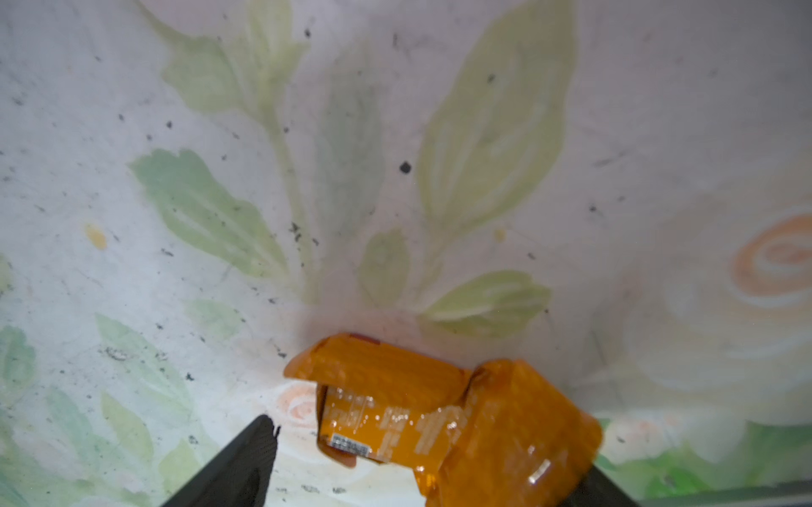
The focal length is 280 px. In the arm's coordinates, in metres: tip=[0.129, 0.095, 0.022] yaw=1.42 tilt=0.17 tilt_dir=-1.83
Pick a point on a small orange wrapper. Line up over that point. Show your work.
Small orange wrapper: pixel (495, 440)
Going straight down, the gripper lands at: (394, 431)
Error right in the picture ≈ 0.028 m
Error up in the picture ≈ 0.017 m, after correcting for the viewing angle (in raw pixels, the point is below the landing spot)
Picture right, in the arm's axes = (cos(yaw), sin(yaw)) = (cos(1.42), sin(1.42)) = (0.150, 0.989)
Picture up, in the arm's axes = (-sin(yaw), cos(yaw)) = (-0.989, 0.150)
Move = error right · picture right + error up · picture up = 0.028 · (0.150, 0.989) + 0.017 · (-0.989, 0.150) = (-0.013, 0.030) m
Goal = tip + move = (0.129, 0.095) + (-0.013, 0.030) = (0.116, 0.125) m
Length of the move = √((-0.013)² + 0.030²) = 0.033 m
Lined up before moving (within 0.02 m)? 0.033 ≥ 0.02, so no
